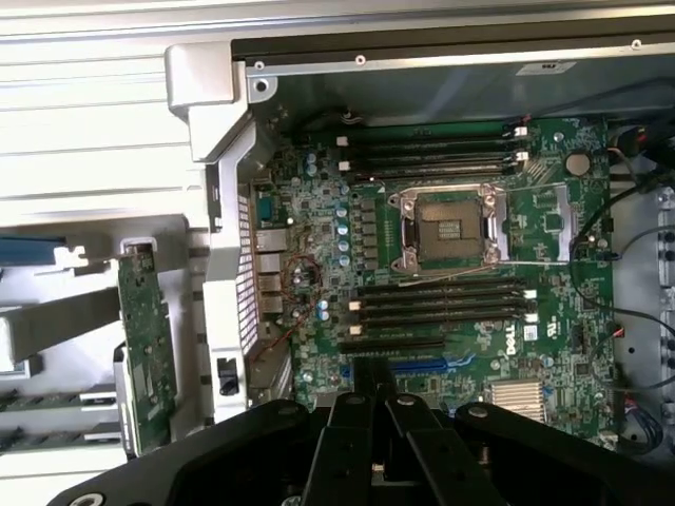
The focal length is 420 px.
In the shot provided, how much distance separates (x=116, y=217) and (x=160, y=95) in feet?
0.38

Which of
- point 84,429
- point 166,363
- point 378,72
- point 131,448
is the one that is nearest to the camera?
point 378,72

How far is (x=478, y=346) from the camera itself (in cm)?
36.6

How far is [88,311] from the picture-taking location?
320 mm

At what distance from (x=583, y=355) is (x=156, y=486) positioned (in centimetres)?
39.0

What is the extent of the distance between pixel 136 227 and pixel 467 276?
29.7 centimetres

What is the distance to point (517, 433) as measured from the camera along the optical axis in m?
0.10

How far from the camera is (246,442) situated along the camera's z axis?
9.1 cm

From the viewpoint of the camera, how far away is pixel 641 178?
14.66 inches

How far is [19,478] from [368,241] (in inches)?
15.48

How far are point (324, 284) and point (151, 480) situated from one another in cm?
28.8

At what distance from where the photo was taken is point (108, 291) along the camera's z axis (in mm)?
358

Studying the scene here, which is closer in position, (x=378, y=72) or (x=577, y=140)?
(x=378, y=72)

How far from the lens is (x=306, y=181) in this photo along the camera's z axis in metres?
0.36

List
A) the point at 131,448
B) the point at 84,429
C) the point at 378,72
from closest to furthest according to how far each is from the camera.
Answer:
the point at 378,72 < the point at 131,448 < the point at 84,429

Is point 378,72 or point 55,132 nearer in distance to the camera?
point 378,72

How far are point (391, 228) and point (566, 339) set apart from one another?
18.6cm

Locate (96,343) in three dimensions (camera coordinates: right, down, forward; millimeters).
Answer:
(-217, 77, 372)

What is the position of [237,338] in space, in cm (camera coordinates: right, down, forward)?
(-5.0, 4.1, 20.9)

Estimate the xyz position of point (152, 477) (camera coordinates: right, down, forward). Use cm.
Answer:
(-3.5, 4.1, 7.8)

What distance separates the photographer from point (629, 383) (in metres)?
0.38

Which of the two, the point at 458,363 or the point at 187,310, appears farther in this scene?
the point at 187,310

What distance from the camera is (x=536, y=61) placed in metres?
0.21
